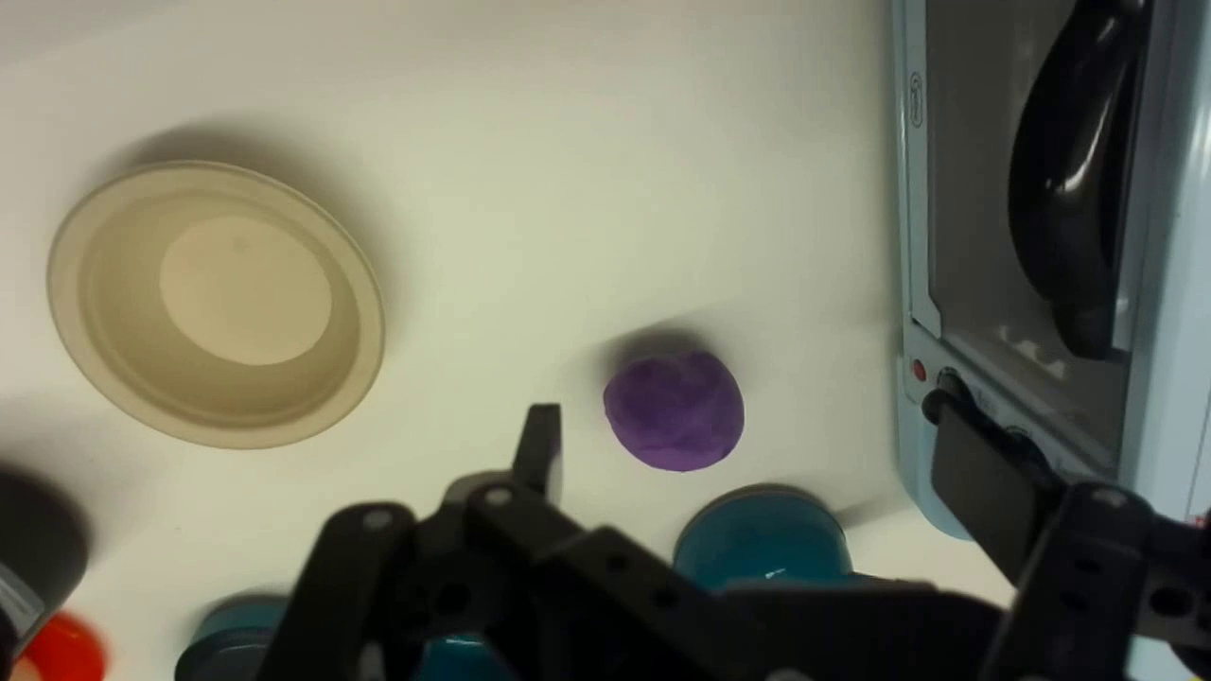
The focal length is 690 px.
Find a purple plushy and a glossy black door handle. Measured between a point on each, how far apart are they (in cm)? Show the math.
Purple plushy: pixel (675, 405), depth ≈ 38.1 cm
Glossy black door handle: pixel (1079, 114), depth ≈ 21.2 cm
Difference in the image plane ≈ 14.9 cm
Depth difference = 38.1 - 21.2 = 16.9 cm
Total distance = √(difference in the image plane² + depth difference²) = √(14.9² + 16.9²) = 22.5 cm
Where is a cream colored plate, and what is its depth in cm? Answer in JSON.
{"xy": [216, 304], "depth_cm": 38.1}
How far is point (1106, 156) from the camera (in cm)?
21.2
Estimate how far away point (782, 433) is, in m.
0.466
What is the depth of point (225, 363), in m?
0.395
